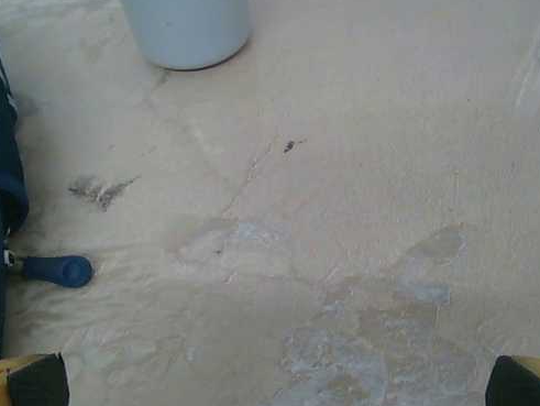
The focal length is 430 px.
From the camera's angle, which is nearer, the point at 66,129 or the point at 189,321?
the point at 189,321

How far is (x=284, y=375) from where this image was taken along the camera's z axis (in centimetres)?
14.4

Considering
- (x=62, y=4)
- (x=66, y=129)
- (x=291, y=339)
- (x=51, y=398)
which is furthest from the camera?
(x=62, y=4)

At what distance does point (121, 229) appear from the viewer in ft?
0.625

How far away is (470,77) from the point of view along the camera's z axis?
0.784 feet

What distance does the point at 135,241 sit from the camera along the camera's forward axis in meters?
0.186

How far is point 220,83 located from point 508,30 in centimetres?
18.0

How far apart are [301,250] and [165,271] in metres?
0.056

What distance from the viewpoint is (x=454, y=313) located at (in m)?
0.153

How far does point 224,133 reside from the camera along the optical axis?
22.5 cm

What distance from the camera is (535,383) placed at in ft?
0.247

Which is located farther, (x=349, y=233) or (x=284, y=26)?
(x=284, y=26)

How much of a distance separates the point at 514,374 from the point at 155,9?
0.232 metres

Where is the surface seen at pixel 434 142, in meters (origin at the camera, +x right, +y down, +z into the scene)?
(0.080, -0.029, 0.209)

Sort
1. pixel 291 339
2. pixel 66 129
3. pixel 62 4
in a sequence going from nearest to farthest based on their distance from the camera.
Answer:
pixel 291 339, pixel 66 129, pixel 62 4

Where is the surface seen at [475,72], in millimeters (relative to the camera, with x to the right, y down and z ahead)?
(116, -73, 242)

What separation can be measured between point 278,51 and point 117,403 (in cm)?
21.2

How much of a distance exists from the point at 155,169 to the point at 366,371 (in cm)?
13.5

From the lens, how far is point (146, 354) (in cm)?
15.3

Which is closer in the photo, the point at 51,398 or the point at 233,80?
the point at 51,398

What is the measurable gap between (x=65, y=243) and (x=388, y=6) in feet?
0.826

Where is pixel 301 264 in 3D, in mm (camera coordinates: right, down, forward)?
(13, 25, 172)

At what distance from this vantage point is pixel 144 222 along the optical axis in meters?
0.192
